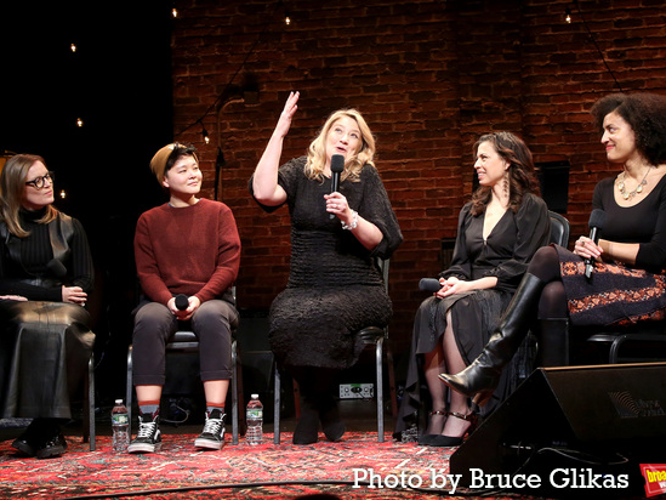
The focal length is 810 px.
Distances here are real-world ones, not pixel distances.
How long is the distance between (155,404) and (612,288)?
70.0 inches

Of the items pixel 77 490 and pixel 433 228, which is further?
pixel 433 228

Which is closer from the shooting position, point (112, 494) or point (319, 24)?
point (112, 494)

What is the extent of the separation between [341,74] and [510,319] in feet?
11.6

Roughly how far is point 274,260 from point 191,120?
121 cm

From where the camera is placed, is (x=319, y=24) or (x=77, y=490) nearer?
(x=77, y=490)

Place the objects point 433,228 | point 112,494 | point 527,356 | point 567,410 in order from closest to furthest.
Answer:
point 567,410 → point 112,494 → point 527,356 → point 433,228

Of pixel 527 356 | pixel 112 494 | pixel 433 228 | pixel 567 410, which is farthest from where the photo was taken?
pixel 433 228

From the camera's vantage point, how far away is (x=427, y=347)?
314 cm

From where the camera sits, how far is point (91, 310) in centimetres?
443

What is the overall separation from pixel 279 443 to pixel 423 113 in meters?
3.17

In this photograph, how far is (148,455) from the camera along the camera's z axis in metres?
3.04

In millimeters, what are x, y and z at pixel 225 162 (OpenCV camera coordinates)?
(-782, -637, 5909)

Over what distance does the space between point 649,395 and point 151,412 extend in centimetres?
192

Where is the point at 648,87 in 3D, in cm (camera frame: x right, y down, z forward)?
(213, -109, 550)

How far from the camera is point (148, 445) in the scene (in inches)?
121

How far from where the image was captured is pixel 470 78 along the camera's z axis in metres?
5.70

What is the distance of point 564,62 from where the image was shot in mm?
5611

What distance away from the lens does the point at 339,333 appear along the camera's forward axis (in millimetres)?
3232

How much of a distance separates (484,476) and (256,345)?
2788 mm

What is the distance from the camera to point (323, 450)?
9.92ft

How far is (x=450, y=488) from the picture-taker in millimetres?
2097

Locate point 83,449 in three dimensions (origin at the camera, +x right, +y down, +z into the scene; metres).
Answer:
(-1.02, 0.81, 3.33)
